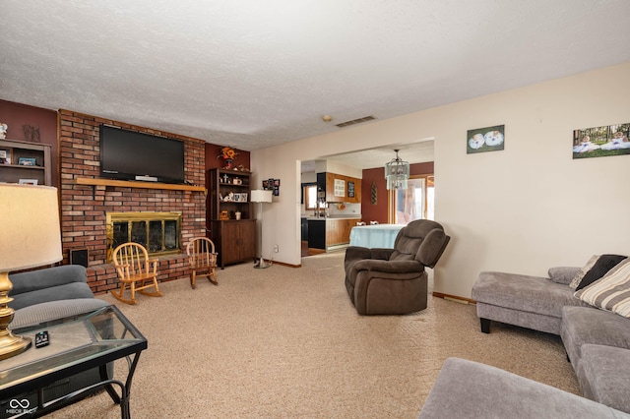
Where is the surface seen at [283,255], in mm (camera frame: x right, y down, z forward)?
(-614, 906, 5438)

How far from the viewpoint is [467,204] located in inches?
129

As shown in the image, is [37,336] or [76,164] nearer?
[37,336]

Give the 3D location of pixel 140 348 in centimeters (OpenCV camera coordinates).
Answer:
(-80, 64, 126)

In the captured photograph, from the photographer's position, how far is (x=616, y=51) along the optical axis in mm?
2238

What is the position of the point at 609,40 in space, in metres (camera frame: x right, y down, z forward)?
(2.25, -1.29, 2.10)

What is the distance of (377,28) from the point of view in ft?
6.40

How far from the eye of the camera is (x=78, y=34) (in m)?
2.00

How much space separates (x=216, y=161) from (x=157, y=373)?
14.0 feet

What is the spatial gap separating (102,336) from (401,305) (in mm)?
2450

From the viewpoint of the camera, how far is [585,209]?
2.60 meters

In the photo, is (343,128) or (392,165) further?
(392,165)

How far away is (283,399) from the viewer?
1.60m

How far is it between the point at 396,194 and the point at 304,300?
18.4ft

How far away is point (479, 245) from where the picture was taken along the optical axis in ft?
10.4

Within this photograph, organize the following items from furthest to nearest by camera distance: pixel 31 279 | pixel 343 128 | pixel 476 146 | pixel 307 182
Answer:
pixel 307 182 → pixel 343 128 → pixel 476 146 → pixel 31 279

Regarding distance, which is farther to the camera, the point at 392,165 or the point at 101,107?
the point at 392,165

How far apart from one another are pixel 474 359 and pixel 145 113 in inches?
177

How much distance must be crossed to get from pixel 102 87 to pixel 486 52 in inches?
144

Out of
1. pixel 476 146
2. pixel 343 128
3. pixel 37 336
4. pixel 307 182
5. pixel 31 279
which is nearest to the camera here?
pixel 37 336

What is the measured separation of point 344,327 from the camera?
257 cm

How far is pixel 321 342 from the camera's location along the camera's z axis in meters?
2.28

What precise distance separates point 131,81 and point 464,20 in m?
2.97
